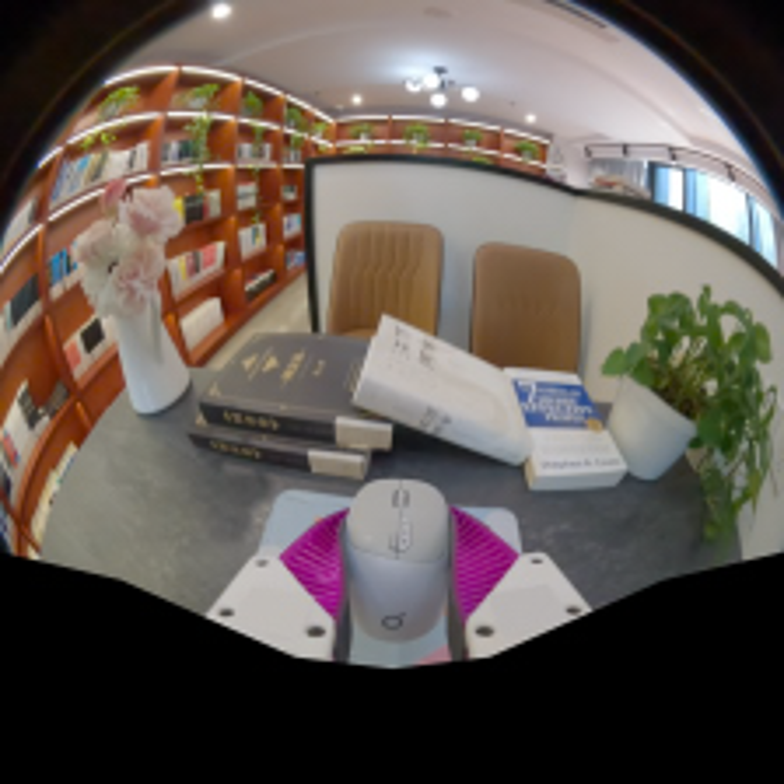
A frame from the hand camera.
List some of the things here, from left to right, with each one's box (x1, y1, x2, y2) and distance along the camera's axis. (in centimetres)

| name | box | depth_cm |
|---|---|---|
| white flower vase | [116, 298, 189, 413] | 36.3 |
| black thick book | [189, 416, 371, 480] | 31.6 |
| black thick book | [200, 332, 392, 448] | 34.9 |
| mouse pad | [259, 490, 522, 668] | 28.6 |
| brown leather chair | [326, 220, 444, 340] | 110.0 |
| green potted plant | [350, 122, 374, 140] | 312.4 |
| white thick book | [354, 315, 532, 466] | 32.1 |
| green potted plant | [402, 122, 430, 150] | 311.7 |
| green potted plant | [462, 130, 483, 147] | 306.9 |
| brown leather chair | [472, 242, 581, 371] | 86.1 |
| white thick book | [504, 368, 626, 490] | 32.8 |
| green potted plant | [514, 140, 539, 161] | 296.9 |

